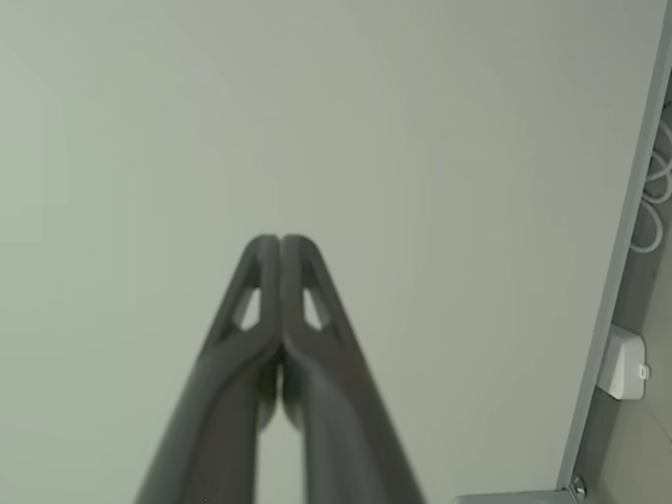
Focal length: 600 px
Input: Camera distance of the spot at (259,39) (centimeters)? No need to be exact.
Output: 61 centimeters.
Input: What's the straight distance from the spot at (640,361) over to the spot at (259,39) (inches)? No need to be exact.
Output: 27 inches.
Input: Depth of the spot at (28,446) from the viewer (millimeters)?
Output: 843 millimeters.
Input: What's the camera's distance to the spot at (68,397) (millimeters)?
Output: 809 millimeters.
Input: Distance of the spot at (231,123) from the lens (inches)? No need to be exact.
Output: 26 inches.
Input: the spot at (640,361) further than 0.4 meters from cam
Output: Yes.
